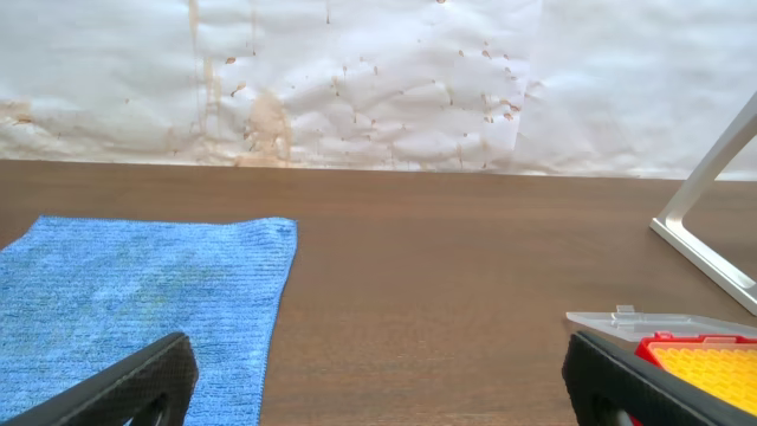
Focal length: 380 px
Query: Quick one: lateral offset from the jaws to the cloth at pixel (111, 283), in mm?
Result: 261 mm to the left
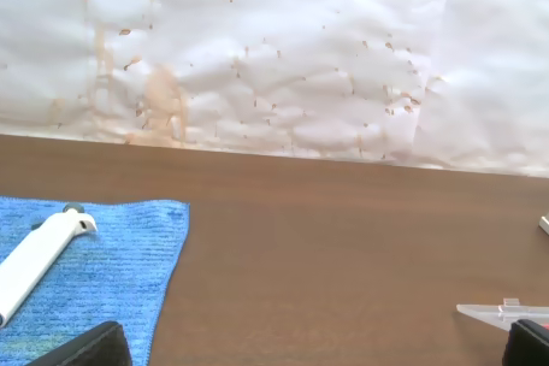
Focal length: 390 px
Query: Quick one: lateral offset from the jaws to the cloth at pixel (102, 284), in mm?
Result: 188 mm to the left
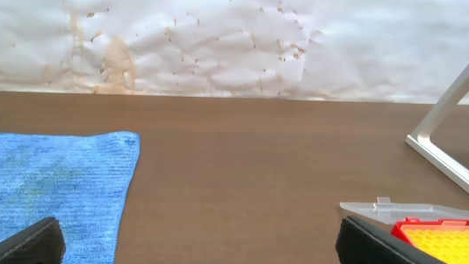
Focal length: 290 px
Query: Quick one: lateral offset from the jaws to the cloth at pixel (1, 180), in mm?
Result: 261 mm to the left
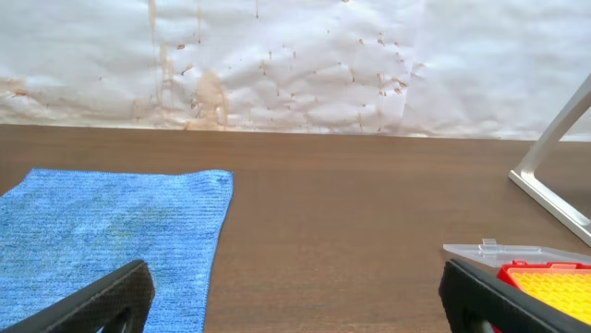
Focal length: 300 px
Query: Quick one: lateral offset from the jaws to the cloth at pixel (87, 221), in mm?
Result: 261 mm to the left
